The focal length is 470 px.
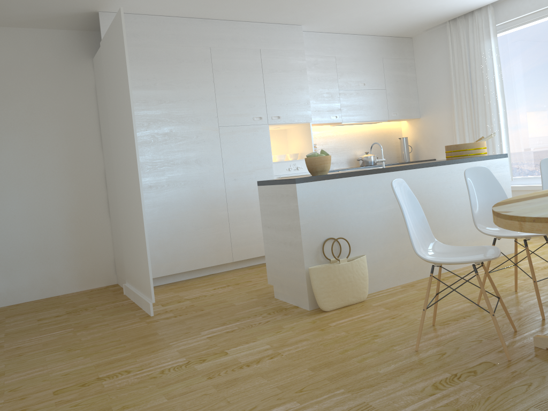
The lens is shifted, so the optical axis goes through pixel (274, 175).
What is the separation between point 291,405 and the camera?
6.72 feet

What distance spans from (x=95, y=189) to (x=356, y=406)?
3829 mm

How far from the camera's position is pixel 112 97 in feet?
13.9

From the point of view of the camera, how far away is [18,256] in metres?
4.62

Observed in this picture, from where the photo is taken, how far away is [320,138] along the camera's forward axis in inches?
252

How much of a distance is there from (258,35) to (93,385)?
398 centimetres

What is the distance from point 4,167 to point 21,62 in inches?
41.3

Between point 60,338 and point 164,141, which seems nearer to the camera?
point 60,338

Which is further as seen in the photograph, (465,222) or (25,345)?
(465,222)

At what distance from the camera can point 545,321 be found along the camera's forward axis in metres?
2.70

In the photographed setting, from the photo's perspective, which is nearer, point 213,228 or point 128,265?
point 128,265

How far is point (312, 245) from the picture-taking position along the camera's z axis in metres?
3.41

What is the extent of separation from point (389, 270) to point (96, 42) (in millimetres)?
3789

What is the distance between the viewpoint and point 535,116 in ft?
17.7

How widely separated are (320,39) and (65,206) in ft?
11.8

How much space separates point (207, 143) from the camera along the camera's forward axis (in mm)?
4975

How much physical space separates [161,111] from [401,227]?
258cm

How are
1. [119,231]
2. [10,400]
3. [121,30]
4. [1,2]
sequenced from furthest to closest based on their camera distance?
[119,231] > [1,2] > [121,30] > [10,400]

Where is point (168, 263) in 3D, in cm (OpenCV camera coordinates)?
(-105, 88, 472)

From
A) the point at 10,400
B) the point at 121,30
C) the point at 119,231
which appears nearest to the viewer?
the point at 10,400

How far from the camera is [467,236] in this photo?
4209mm

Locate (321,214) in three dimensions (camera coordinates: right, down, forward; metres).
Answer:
(0.35, 0.29, 3.46)

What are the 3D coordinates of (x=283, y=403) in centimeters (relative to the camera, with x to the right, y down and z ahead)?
(4, 100, 208)
